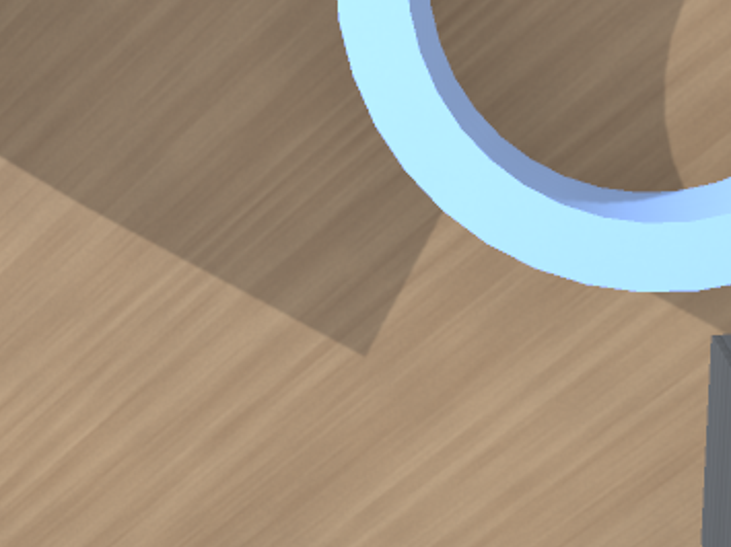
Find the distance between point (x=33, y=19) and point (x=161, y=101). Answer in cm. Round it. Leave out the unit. 3
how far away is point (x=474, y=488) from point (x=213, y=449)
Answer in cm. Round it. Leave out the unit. 5
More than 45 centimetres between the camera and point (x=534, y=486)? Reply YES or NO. NO
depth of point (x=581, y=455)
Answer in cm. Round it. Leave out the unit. 21
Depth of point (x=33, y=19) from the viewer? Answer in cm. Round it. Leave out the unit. 20
